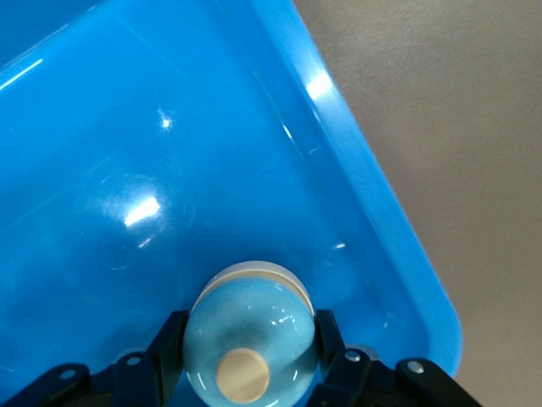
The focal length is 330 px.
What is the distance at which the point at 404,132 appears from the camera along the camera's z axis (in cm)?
16.5

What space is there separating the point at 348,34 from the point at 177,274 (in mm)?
150

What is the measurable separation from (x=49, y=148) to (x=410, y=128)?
186 mm

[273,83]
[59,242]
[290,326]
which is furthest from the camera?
[59,242]

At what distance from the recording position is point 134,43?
16.1cm

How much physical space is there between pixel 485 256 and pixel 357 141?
100mm

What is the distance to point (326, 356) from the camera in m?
0.122

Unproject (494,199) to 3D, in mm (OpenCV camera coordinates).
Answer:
(114, -3, 168)

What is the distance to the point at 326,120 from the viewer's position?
0.444 feet

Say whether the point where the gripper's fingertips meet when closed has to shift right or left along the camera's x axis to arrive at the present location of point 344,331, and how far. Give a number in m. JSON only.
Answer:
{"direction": "right", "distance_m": 0.048}

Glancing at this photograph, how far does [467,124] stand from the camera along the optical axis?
16.3cm

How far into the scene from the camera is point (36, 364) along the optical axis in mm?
183

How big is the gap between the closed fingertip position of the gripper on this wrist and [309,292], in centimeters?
3.4

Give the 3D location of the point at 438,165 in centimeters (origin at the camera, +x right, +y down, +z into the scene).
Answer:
(8.4, -2.0, 16.6)

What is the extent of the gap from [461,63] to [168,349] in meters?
0.186

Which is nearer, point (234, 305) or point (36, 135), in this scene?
point (234, 305)

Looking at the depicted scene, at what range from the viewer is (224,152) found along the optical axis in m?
0.166

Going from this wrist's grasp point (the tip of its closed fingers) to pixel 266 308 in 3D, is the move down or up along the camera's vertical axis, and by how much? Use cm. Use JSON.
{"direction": "up", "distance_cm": 2.1}

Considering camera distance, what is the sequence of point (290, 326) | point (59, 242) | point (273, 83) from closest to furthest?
1. point (290, 326)
2. point (273, 83)
3. point (59, 242)

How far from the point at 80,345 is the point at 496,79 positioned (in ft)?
0.854

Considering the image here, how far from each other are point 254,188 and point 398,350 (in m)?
0.107

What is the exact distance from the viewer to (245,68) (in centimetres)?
16.1

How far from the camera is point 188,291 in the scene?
6.94 inches

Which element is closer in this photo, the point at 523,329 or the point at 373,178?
the point at 373,178

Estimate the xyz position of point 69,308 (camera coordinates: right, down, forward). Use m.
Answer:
(-0.113, 0.057, 0.179)

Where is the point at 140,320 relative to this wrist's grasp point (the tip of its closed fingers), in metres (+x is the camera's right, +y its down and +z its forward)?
(-0.062, 0.004, 0.015)
